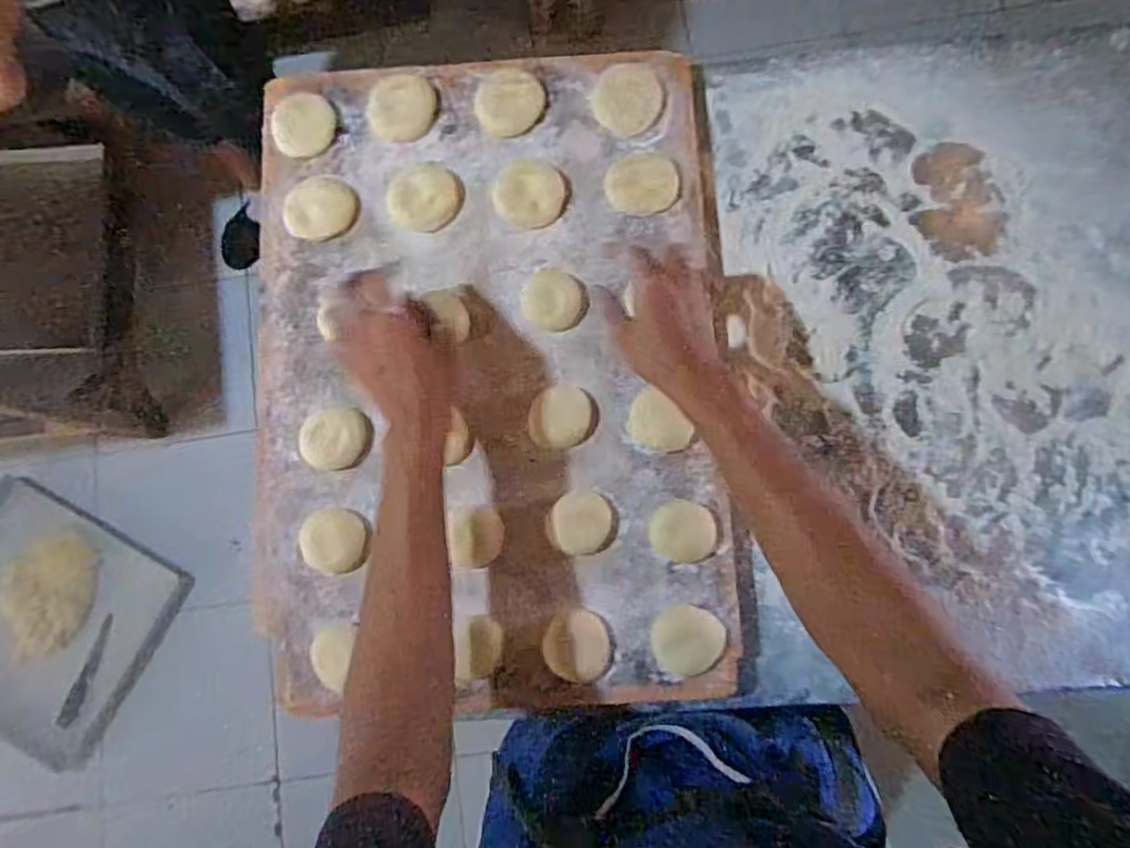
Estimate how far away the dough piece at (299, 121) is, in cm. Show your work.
Edges: (268, 124), (338, 124)
Real size ≈ 6.8 cm
Apparent size = 338 − 268 = 70 px
Focal length ≈ 650 px
Depth = focal length × real size / apparent size = 650 × 6.8 / 70 = 63.1 cm
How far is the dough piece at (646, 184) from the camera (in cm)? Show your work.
Edges: (603, 183), (680, 183)
Real size ≈ 7.4 cm
Apparent size = 680 − 603 = 77 px
Depth = focal length × real size / apparent size = 650 × 7.4 / 77 = 62.5 cm
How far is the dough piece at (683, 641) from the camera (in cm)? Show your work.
Edges: (650, 641), (727, 641)
Real size ≈ 6.6 cm
Apparent size = 727 − 650 = 77 px
Depth = focal length × real size / apparent size = 650 × 6.6 / 77 = 55.7 cm
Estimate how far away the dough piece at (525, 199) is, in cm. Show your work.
Edges: (491, 194), (569, 194)
Real size ≈ 7.4 cm
Apparent size = 569 − 491 = 78 px
Depth = focal length × real size / apparent size = 650 × 7.4 / 78 = 61.7 cm
